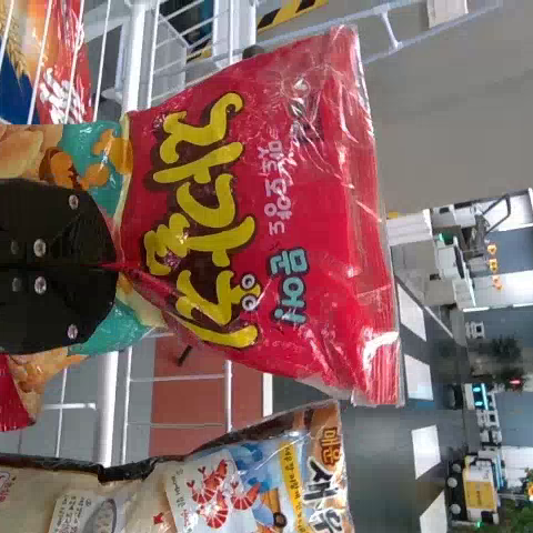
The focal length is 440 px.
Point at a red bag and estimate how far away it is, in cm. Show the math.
Pixel: (253, 239)
Endpoints: (231, 67), (272, 372)
Apparent size = √((272 − 231)² + (372 − 67)²) = 308 px
Actual size ≈ 13.2 cm
Depth = focal length × actual size ÷ apparent size = 440 × 13.2 ÷ 308 = 18.9 cm
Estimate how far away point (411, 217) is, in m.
2.199
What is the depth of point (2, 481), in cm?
18.5
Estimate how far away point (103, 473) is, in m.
0.197
